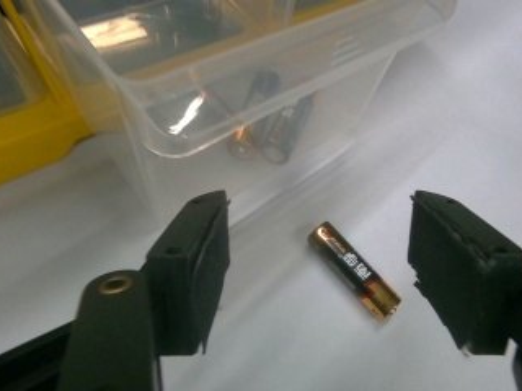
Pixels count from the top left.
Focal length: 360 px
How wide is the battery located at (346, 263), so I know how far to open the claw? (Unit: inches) around 0.5 inches
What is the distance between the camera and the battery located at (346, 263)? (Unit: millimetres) around 158 millimetres
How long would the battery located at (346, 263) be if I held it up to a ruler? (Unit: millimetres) around 49 millimetres
